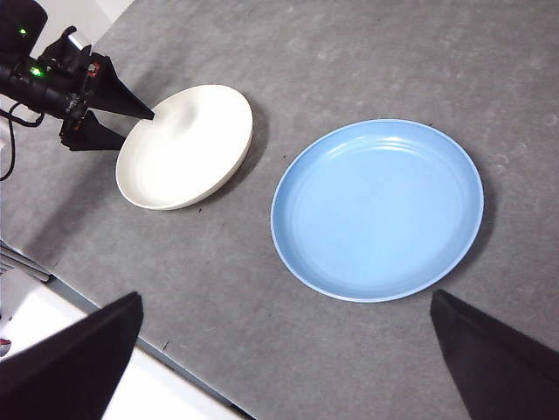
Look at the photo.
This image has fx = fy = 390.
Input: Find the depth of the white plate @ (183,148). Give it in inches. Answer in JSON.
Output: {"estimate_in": 21.3}
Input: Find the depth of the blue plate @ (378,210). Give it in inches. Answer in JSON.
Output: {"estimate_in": 15.3}
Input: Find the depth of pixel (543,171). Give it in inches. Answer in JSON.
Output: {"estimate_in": 14.1}
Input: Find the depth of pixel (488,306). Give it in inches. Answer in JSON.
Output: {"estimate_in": 12.6}
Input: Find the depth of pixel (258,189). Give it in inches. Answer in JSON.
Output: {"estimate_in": 18.2}
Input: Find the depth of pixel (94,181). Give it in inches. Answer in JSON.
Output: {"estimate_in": 22.7}
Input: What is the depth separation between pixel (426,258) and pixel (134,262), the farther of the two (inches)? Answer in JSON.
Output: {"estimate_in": 4.9}
